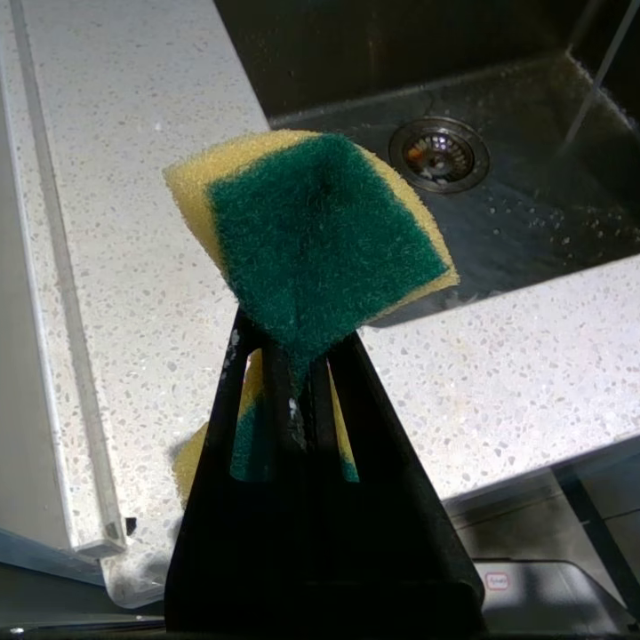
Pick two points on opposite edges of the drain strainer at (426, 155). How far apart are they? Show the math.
Physical span ≈ 12.0 cm
Opposite edges: (389, 155), (488, 155)
Apparent span = 488 − 389 = 99 px
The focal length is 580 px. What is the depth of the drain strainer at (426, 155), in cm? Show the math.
Distance from the camera = focal length × physical span ÷ apparent span = 580 × 12.0 ÷ 99 = 70.3 cm
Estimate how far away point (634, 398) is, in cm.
27.3
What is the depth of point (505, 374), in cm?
28.0
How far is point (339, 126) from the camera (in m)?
0.707
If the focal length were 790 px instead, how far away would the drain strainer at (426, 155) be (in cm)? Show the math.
Distance from the camera = focal length × physical span ÷ apparent span = 790 × 12.0 ÷ 99 = 95.8 cm
